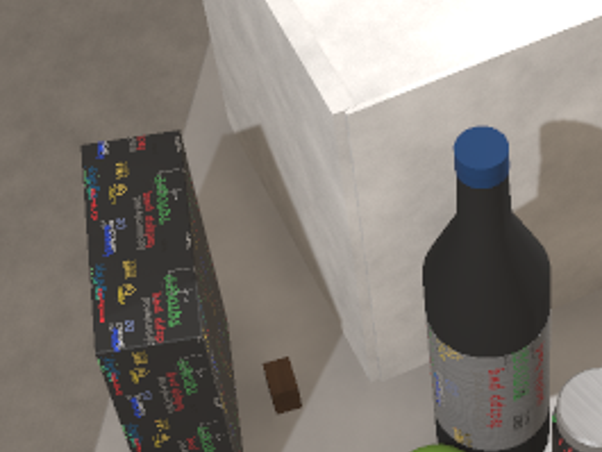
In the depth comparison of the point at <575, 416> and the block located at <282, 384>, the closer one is the point at <575, 416>.
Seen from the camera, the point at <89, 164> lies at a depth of 1.14 m.
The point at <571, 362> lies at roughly 1.27 m from the camera.
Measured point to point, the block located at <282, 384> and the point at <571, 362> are 0.20 m apart.
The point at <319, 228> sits 1.23 m from the camera.
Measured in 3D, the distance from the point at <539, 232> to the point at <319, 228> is 0.15 m.
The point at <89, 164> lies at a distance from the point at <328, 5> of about 0.17 m.
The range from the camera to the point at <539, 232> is 1.22 m.
